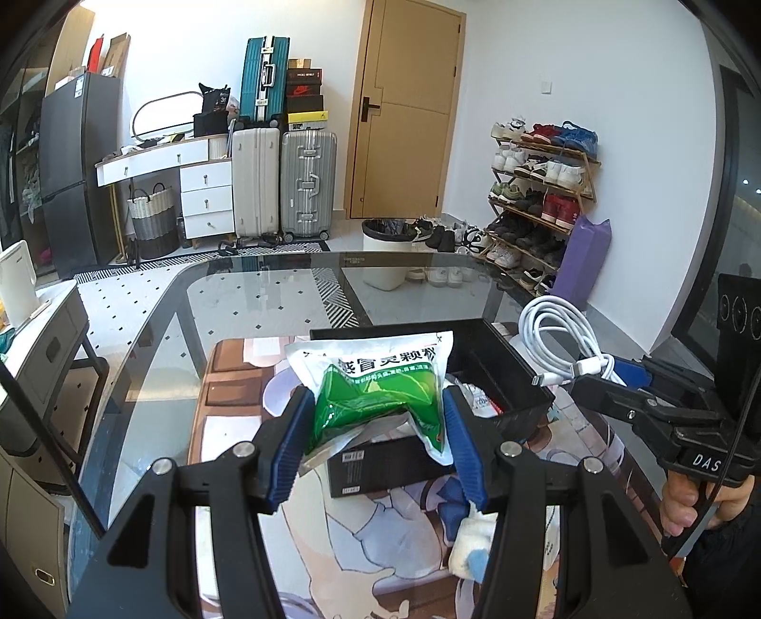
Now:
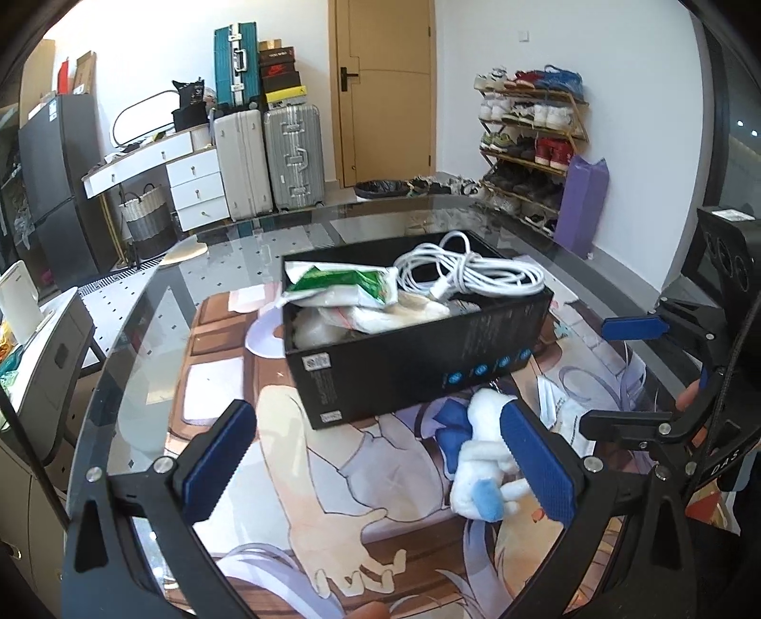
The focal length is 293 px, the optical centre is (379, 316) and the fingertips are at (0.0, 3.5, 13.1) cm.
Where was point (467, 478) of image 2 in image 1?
[464, 548]
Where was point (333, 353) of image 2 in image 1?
[368, 449]
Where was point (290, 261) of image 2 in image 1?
[321, 339]
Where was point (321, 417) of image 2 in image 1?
[342, 490]
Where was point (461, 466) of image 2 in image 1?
[459, 538]
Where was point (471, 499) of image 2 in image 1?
[466, 564]
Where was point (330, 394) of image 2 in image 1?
[356, 476]
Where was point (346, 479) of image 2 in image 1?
[361, 542]
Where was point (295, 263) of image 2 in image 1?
[325, 341]
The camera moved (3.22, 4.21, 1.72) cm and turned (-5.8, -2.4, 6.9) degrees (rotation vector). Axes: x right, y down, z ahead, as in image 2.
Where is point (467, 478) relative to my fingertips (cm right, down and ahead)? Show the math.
Match in image 1: (464, 548)
Lens distortion: too large to triangulate
Depth by eye ~ 13.6 cm
Right of the camera ~ 4.8 cm
Down from the camera ~ 8.8 cm
Offset = (right, down, depth) - fingertips = (4.8, 8.8, 13.6) - (0.0, 3.5, 13.1) = (4.8, 5.3, 0.5) cm
Would closing now pinch that exact spot? no
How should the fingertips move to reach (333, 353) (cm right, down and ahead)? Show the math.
Match in image 1: (368, 449)
Lens distortion: too large to triangulate
Depth by eye ~ 14.5 cm
Right of the camera = (x - centre x) * depth / focal length = (333 - 379) * 14.5 / 293 = -2.3 cm
Down from the camera = (y - centre y) * depth / focal length = (353 - 316) * 14.5 / 293 = 1.8 cm
Offset = (right, down, depth) - fingertips = (-2.3, 1.8, 14.5) - (0.0, 3.5, 13.1) = (-2.3, -1.7, 1.4) cm
Would closing now pinch that exact spot? no
